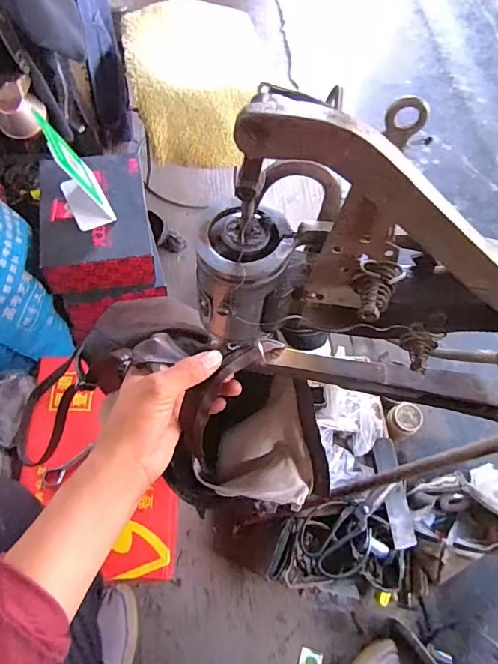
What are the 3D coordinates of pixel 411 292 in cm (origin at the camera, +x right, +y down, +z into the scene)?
(10.0, -2.5, 29.9)

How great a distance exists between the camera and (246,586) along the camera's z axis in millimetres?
688

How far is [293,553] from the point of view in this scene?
26.31 inches

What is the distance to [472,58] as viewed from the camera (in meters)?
1.212

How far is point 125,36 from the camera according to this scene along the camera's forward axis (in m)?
0.778

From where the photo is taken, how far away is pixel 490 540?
0.714 metres

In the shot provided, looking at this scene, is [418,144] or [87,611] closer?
[87,611]

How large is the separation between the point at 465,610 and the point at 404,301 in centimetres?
63.0

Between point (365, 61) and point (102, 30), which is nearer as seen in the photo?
point (102, 30)

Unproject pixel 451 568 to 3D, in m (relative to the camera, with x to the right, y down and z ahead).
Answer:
(0.289, 0.340, 0.699)

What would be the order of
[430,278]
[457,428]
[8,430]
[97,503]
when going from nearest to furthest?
[430,278] < [97,503] < [8,430] < [457,428]

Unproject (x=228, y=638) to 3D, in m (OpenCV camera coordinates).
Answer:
(-0.032, 0.427, 0.655)

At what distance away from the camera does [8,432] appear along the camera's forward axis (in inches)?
24.05

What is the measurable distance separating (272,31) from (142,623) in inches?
50.15

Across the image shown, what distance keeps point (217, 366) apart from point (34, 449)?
38.1 cm

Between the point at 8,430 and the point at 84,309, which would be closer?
the point at 8,430

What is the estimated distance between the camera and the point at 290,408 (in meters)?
0.472

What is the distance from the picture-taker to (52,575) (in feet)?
1.038

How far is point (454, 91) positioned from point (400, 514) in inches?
39.82

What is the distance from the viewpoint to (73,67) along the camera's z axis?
0.729m

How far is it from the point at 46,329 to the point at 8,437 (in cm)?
16.0

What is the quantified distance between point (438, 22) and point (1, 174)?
3.840ft

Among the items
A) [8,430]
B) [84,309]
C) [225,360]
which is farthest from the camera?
[84,309]
